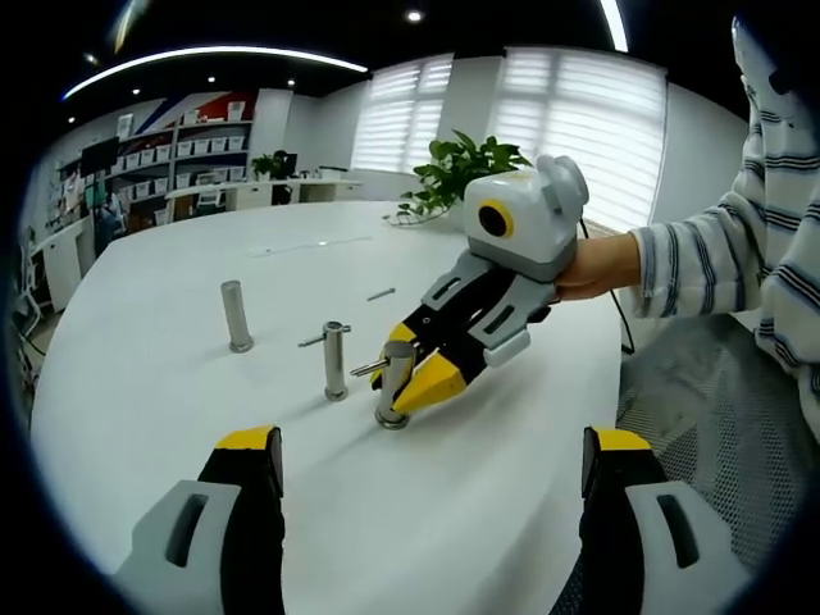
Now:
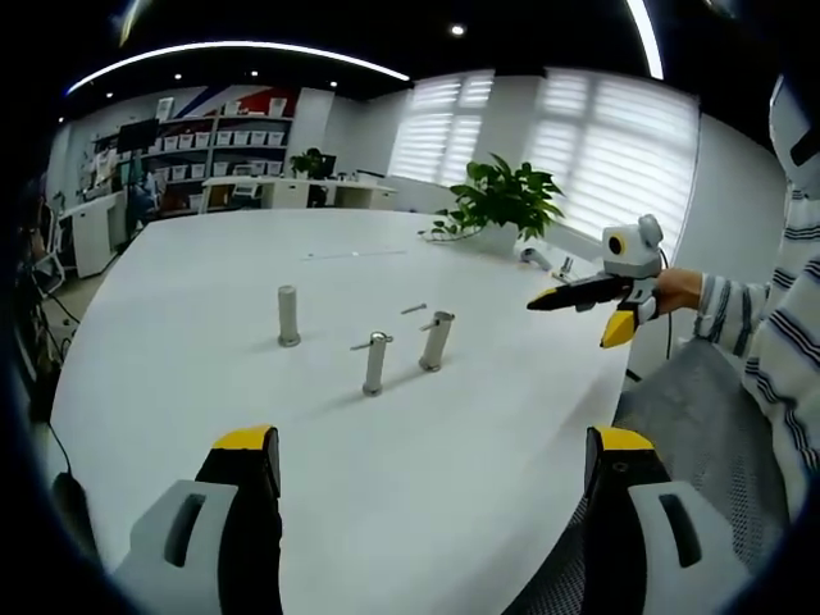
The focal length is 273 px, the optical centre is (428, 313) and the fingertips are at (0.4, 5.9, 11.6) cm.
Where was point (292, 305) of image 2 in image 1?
[238, 303]
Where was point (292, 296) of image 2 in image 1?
[236, 292]
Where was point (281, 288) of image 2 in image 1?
[224, 285]
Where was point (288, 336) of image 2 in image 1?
[240, 340]
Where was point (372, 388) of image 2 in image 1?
[335, 391]
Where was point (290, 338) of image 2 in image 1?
[241, 343]
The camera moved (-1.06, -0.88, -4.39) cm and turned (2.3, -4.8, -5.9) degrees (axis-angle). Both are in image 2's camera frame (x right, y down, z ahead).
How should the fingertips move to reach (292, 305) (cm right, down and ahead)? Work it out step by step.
Match in image 1: (238, 303)
Lens distortion: too large to triangulate
Estimated depth: about 25.5 cm
Right of the camera: about -13.9 cm
Down from the camera: about -0.8 cm
Offset = (right, down, depth) - fingertips = (-13.9, -0.8, 25.5) - (0.4, 5.9, 11.6) = (-14.3, -6.7, 13.9) cm
Would the fingertips close on that exact spot? no
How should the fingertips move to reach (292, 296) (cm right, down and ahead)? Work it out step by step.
Match in image 1: (236, 292)
Lens distortion: too large to triangulate
Estimated depth: about 25.2 cm
Right of the camera: about -13.8 cm
Down from the camera: about -1.7 cm
Offset = (right, down, depth) - fingertips = (-13.8, -1.7, 25.2) - (0.4, 5.9, 11.6) = (-14.2, -7.6, 13.6) cm
Would the fingertips close on that exact spot? no
